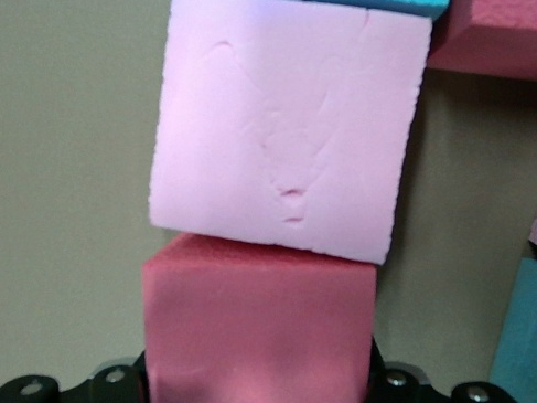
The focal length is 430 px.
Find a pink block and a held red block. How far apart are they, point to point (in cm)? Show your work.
Pink block: pixel (290, 134), depth ≈ 10.5 cm
Held red block: pixel (258, 337), depth ≈ 10.8 cm
Difference in the image plane ≈ 5.1 cm
Depth difference = 10.8 − 10.5 = 0.3 cm
Straight-line distance = √(difference in the image plane² + depth difference²) = √(5.1² + 0.3²) = 5.1 cm
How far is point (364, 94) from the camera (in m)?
0.103
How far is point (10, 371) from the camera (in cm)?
18.8
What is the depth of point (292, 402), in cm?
11.0
